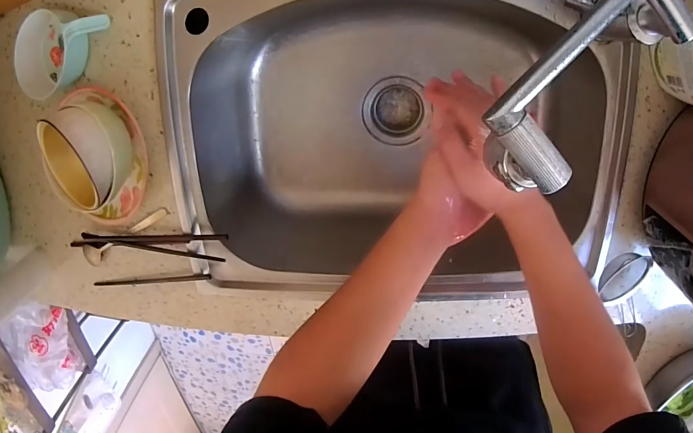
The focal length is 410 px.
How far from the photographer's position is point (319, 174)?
0.667m

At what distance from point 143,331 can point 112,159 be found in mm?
1526

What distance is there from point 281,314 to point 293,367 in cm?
20.5

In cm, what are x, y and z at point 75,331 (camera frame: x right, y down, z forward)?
(-77.9, 32.5, 93.1)

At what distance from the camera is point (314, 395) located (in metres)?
0.346

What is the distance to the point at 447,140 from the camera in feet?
1.220

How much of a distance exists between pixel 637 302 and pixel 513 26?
1.499 feet

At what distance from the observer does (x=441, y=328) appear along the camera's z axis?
53.5 centimetres

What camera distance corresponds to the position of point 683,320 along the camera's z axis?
498 mm

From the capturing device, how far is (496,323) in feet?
1.711

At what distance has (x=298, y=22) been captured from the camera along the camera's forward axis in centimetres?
54.3

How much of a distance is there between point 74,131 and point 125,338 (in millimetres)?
1476

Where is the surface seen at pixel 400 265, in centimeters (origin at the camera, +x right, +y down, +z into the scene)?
(5.1, 4.7, 38.4)

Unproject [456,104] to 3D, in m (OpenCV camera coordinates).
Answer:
(0.107, -0.110, 0.378)

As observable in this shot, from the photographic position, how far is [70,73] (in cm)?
42.4

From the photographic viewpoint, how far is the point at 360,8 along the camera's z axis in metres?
0.524

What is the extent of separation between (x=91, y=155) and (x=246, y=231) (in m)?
0.231
